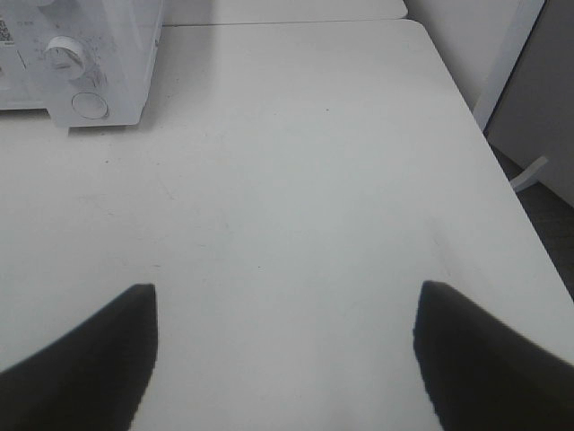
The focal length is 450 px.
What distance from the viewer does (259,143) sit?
20.42 inches

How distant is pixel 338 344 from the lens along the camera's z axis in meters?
0.36

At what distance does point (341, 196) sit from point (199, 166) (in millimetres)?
158

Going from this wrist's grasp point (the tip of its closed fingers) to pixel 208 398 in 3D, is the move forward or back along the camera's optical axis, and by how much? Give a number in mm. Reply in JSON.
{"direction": "forward", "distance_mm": 217}

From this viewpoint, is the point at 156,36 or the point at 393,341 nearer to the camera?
the point at 393,341

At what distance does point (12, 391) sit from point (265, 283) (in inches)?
13.12

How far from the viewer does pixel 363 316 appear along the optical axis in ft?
1.25

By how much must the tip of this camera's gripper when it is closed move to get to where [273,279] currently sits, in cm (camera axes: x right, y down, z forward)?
(-1.2, 4.2, 28.1)

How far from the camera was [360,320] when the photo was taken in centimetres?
37.8

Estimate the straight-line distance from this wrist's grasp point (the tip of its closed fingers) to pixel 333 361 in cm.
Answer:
25.6

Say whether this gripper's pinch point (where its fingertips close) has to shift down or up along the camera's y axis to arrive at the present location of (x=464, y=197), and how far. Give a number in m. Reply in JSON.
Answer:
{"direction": "up", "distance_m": 0.032}

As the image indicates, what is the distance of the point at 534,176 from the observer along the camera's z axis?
4.287 ft

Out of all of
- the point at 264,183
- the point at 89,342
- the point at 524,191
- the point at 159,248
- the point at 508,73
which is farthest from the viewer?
the point at 524,191

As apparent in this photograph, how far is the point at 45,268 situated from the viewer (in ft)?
1.34

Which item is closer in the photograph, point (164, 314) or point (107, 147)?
point (164, 314)

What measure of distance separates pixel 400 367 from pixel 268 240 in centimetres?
16.0

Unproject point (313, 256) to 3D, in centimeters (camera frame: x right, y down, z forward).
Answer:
(2.5, 5.4, 41.8)

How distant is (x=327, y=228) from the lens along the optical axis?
44.0 centimetres

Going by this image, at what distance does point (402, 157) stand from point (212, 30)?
362 mm

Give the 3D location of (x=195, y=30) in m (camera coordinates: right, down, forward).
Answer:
(-0.136, -0.250, 0.675)

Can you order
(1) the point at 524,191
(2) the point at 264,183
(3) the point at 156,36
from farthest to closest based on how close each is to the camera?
(1) the point at 524,191 → (3) the point at 156,36 → (2) the point at 264,183

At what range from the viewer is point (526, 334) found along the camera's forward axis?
0.37 m

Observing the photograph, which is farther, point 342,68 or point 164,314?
point 342,68

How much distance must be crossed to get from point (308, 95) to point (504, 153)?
3.461 ft

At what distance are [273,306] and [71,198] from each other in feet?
0.79

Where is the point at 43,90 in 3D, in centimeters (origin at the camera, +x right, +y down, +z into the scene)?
(-25.1, -11.2, 46.7)

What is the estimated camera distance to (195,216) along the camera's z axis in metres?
0.45
